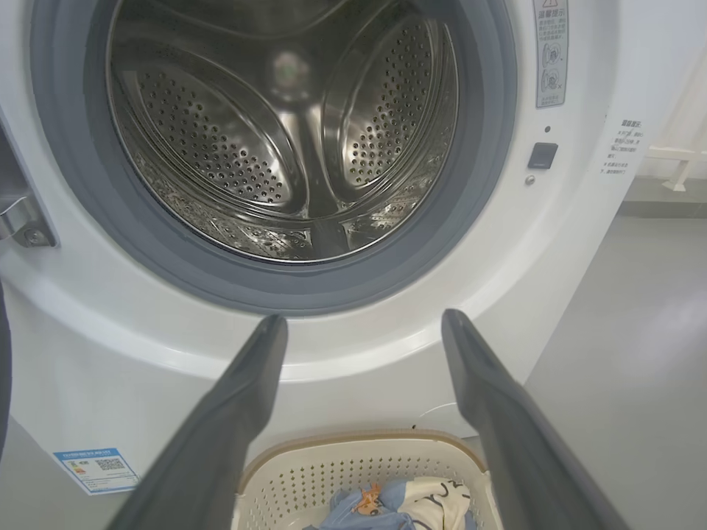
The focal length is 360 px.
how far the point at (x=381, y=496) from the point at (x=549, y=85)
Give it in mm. 436 millimetres.
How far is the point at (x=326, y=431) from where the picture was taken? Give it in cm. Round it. 46 centimetres.
